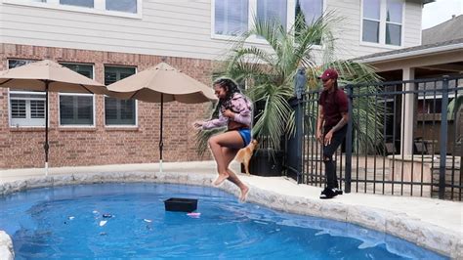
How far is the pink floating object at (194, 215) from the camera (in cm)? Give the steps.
Edges: (186, 214), (200, 215)
Real span ≈ 20.8 cm
Span in the image = √((200 − 186)² + (215 − 214)²) = 14 px
Focal length ≈ 410 px
Distance from the camera = focal length × real span ÷ span in the image = 410 × 20.8 ÷ 14 = 609.1 cm
